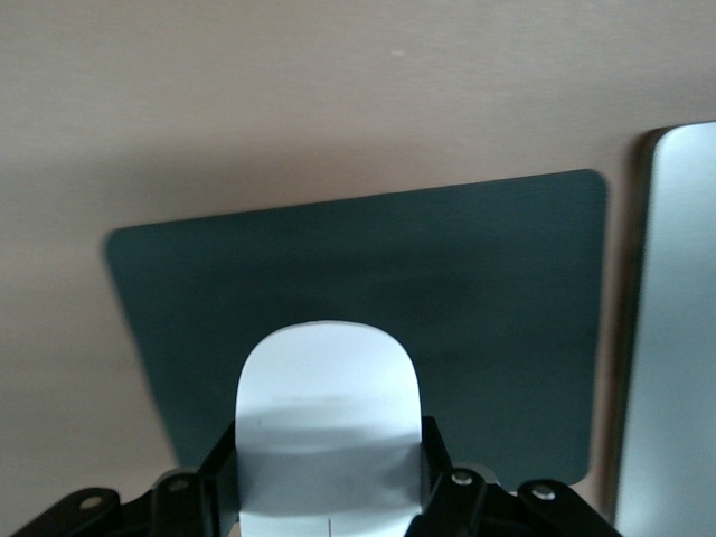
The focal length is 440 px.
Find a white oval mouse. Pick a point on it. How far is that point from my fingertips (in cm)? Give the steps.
Where the fingertips would meet: pixel (334, 437), depth: about 16.4 cm
White oval mouse: pixel (329, 431), depth: about 14.0 cm
Forward = object depth - fingertip depth = 14.0 - 16.4 = -2.4 cm
Right of the fingertips: about 0.0 cm
Down from the fingertips: about -1.1 cm
Straight-line distance = sqrt(forward^2 + right^2 + down^2) = sqrt((-2.4)^2 + 0.0^2 + (-1.1)^2) = 2.6 cm
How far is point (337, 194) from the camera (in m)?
0.175
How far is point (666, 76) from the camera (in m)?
0.163
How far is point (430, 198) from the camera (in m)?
0.176
